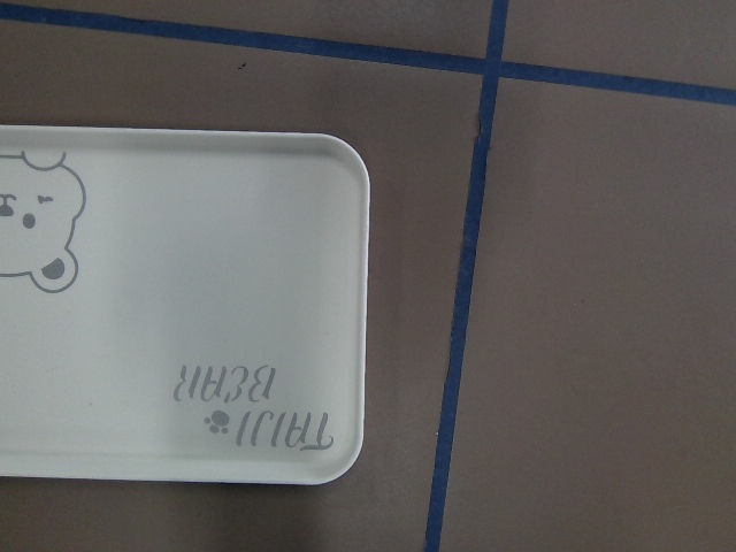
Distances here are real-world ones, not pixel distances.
As the crow flies, the spot at pixel (x=516, y=400) to the spot at pixel (x=619, y=89) is 215mm.
The distance between the lens and the spot at pixel (x=408, y=165) is 346mm.
The spot at pixel (x=239, y=76) is at a depth of 341mm.
The spot at pixel (x=412, y=36) and the spot at pixel (x=408, y=165) are 82mm apart.
The distance between the lens and the spot at pixel (x=412, y=36) is 342mm.
Relative to the camera, the spot at pixel (x=308, y=44) sits at a depth of 341mm.
